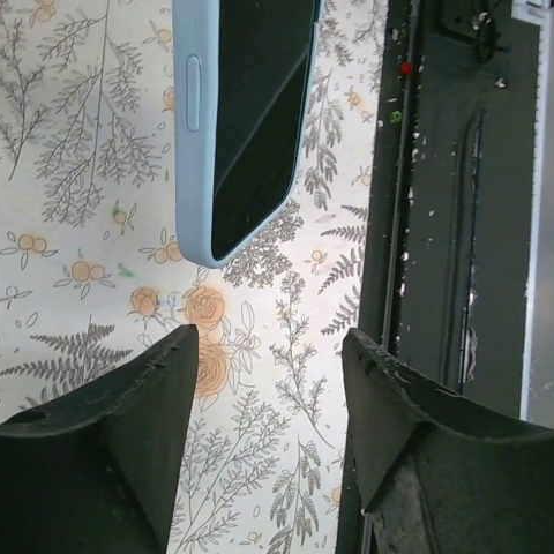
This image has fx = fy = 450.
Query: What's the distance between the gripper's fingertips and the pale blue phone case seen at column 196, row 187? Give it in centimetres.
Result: 5.6 centimeters.
